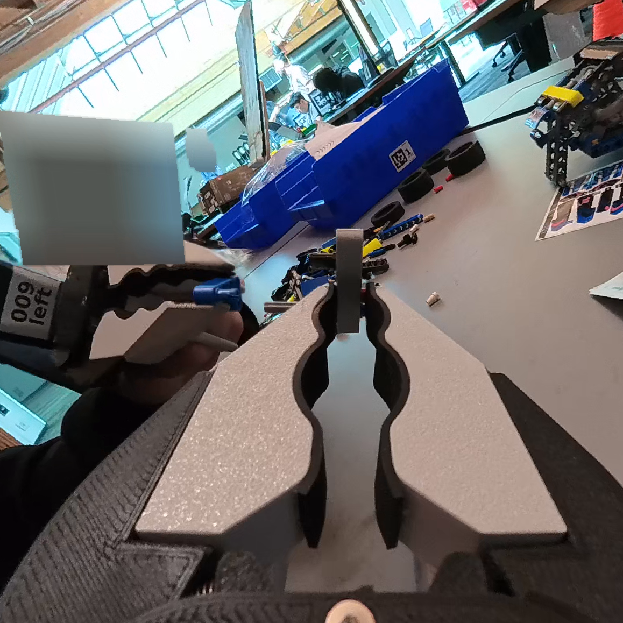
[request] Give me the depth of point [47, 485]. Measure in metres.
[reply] 0.354
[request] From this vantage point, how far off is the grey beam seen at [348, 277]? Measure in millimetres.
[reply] 133
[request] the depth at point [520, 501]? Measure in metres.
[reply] 0.064
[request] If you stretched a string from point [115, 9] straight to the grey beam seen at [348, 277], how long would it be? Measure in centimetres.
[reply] 592.8
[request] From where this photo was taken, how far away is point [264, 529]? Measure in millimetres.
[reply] 67
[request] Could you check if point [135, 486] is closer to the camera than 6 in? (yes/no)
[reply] yes
